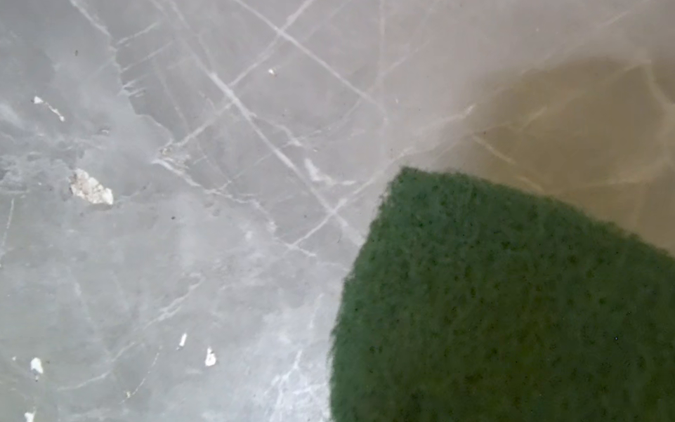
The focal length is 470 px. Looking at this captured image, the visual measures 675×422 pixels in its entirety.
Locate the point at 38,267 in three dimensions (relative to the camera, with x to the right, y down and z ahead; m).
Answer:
(-0.088, 0.016, 0.178)

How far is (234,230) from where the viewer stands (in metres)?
0.143

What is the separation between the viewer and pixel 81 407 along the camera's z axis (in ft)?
0.580

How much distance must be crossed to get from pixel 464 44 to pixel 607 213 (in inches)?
1.95

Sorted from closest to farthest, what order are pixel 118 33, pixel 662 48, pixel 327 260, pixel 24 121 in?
1. pixel 662 48
2. pixel 327 260
3. pixel 118 33
4. pixel 24 121

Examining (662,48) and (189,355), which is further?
(189,355)

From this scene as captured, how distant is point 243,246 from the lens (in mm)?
142

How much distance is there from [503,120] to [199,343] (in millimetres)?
105

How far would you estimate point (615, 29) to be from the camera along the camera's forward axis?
0.090 meters

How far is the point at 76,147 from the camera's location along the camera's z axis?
6.52 inches

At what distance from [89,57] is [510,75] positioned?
12.2cm

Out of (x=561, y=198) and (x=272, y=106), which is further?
(x=272, y=106)

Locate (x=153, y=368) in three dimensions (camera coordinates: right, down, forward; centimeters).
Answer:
(-5.1, 4.3, 16.2)

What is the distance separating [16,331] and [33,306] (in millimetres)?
11

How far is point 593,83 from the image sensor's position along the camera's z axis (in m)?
0.094

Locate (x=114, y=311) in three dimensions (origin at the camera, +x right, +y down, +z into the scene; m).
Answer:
(-0.063, 0.027, 0.166)

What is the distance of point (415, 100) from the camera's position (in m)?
0.114

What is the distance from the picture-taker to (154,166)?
15.3 centimetres

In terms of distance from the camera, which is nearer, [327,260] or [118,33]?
[327,260]

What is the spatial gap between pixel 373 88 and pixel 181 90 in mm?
57

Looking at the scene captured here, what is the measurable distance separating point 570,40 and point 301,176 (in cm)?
7.4

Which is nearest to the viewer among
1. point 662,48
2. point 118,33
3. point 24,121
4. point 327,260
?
point 662,48

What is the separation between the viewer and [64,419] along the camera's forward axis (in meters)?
0.181
